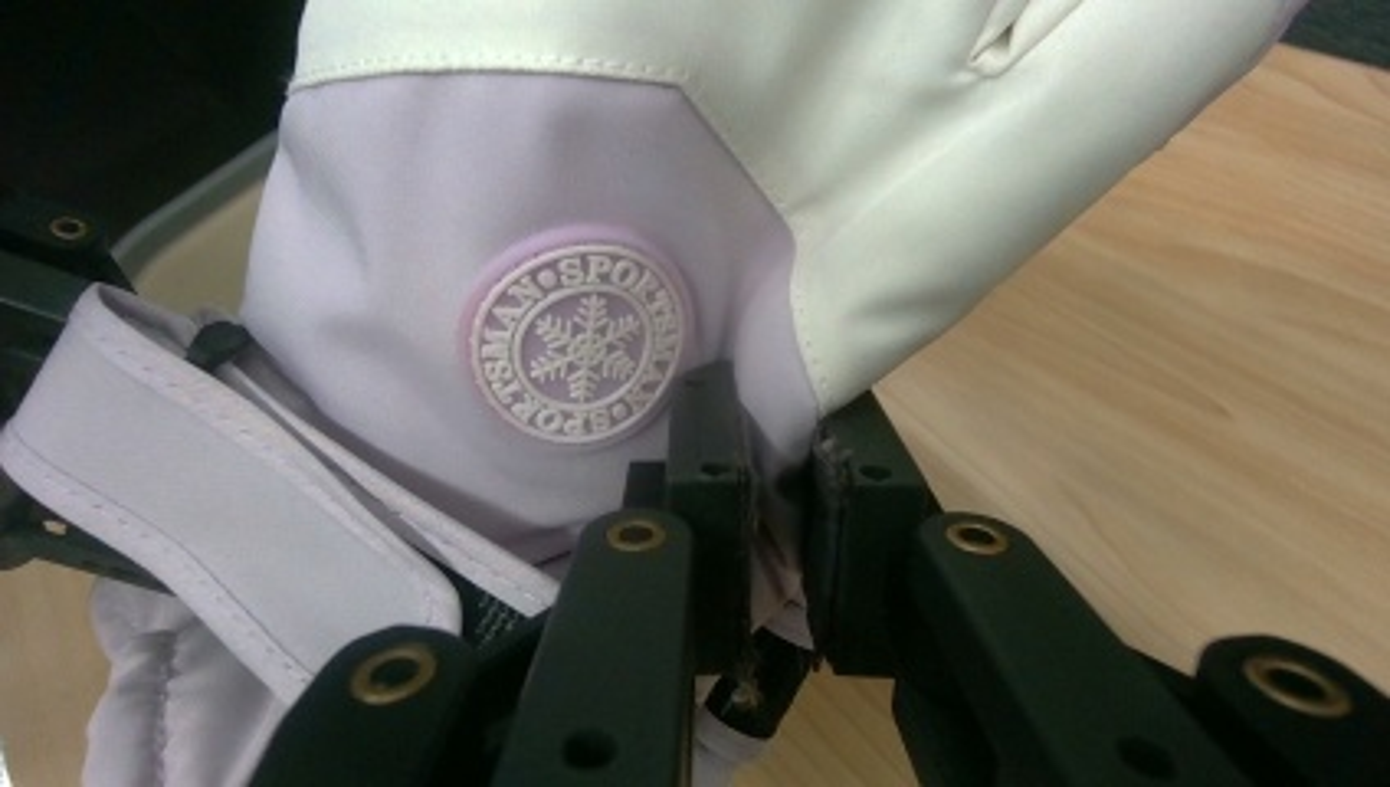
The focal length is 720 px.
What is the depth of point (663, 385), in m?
0.087
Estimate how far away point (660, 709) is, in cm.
4.9
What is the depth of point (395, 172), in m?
0.077
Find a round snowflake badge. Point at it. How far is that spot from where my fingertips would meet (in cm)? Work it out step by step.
Where the fingertips would meet: pixel (750, 434), depth ~ 11.2 cm
Round snowflake badge: pixel (578, 345), depth ~ 8.3 cm
Ahead = object depth - fingertip depth = 8.3 - 11.2 = -2.9 cm
Right of the fingertips ~ -2.2 cm
Down from the fingertips ~ -1.2 cm
Total distance = sqrt(ahead**2 + right**2 + down**2) = sqrt((-2.9)**2 + (-2.2)**2 + (-1.2)**2) = 3.8 cm
